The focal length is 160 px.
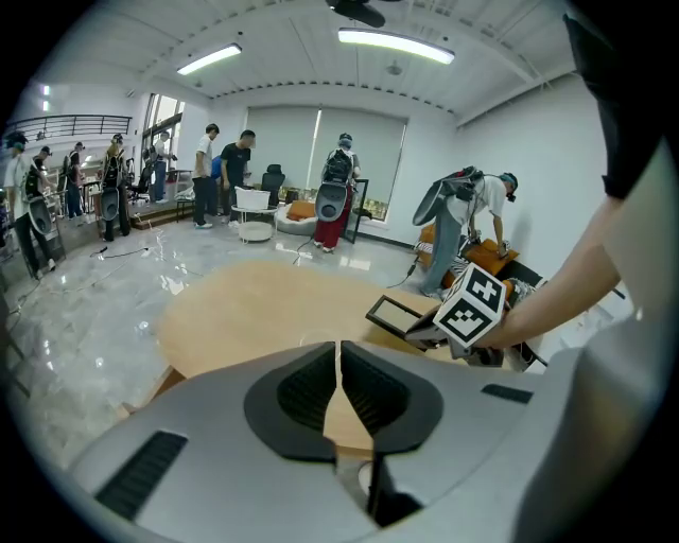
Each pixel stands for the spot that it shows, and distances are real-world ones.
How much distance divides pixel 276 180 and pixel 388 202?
228.1 centimetres

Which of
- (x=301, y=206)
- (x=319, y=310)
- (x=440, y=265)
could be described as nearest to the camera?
(x=319, y=310)

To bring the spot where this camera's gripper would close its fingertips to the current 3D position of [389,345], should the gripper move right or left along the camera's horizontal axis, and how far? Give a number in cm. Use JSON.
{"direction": "right", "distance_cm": 12.0}

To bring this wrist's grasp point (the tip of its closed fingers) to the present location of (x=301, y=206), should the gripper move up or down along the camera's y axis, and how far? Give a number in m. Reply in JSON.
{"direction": "up", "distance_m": 1.128}

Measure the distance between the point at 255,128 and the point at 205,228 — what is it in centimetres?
250.1

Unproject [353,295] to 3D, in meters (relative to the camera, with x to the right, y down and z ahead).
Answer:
(0.057, 0.098, 0.512)

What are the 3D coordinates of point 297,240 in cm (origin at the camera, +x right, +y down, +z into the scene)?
(-57.3, -37.1, 231.0)

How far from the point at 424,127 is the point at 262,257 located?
3.622 m

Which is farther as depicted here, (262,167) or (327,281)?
(262,167)

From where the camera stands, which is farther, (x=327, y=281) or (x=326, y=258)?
(x=326, y=258)

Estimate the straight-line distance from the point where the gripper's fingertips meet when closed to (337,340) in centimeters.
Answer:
25.9

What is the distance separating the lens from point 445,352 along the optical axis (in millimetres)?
338

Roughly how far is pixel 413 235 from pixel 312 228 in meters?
2.075

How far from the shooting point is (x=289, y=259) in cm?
169.0

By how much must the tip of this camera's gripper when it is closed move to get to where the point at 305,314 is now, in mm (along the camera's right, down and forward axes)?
(-88, 73, 287)

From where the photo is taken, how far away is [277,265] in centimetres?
59.4

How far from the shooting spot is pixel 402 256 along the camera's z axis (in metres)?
2.596

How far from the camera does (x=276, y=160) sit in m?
2.924

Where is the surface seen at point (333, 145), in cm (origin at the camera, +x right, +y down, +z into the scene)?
(-5.2, -237.8, 274.7)

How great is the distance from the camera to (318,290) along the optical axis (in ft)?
1.663

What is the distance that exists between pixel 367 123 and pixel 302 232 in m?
2.540

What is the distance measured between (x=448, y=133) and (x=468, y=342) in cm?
390.8

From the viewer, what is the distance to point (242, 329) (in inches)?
12.21

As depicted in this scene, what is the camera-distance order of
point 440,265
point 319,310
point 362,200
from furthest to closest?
point 362,200, point 440,265, point 319,310

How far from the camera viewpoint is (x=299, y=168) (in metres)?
2.965

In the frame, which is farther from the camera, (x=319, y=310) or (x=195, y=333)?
(x=319, y=310)

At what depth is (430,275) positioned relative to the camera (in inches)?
57.83
